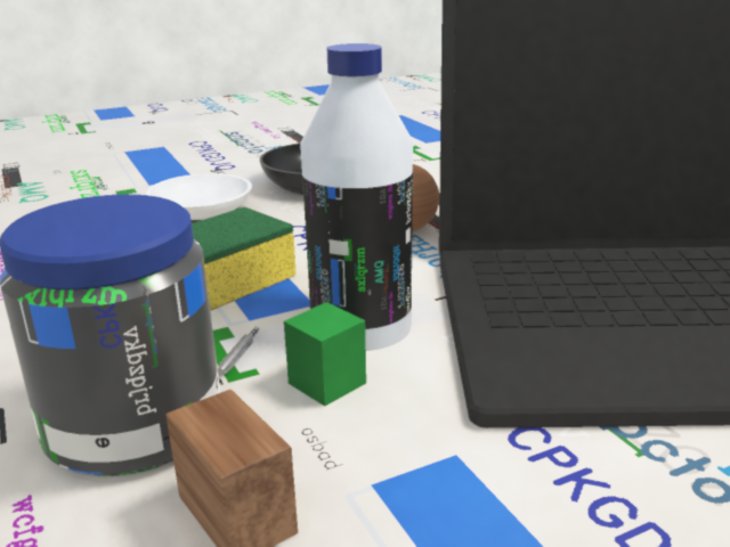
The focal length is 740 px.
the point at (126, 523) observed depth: 13 inches
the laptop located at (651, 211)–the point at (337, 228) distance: 10 inches
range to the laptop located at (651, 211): 21 inches
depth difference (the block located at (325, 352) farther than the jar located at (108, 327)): 3 inches
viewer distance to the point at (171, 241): 13 inches
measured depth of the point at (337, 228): 16 inches
